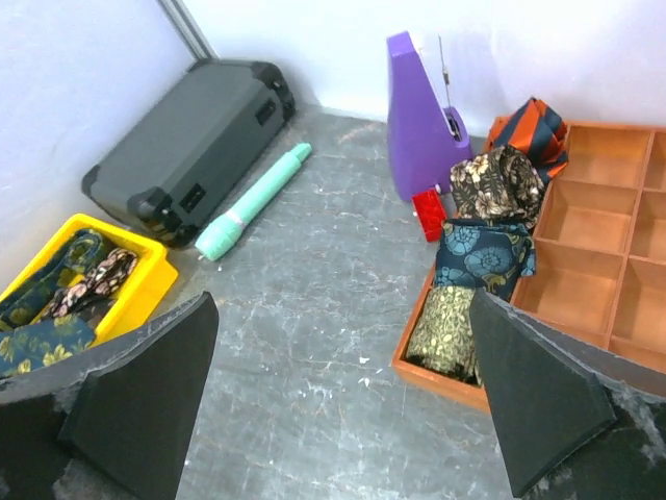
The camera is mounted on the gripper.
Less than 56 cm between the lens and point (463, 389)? Yes.
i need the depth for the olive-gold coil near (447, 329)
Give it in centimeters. Roughly 38.9 cm.
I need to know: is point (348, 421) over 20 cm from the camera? Yes.
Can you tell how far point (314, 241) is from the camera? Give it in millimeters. Roughly 617 mm.
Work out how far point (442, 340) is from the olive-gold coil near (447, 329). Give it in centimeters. Roughly 1.0 cm.
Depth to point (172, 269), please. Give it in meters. Roughly 0.658 m.
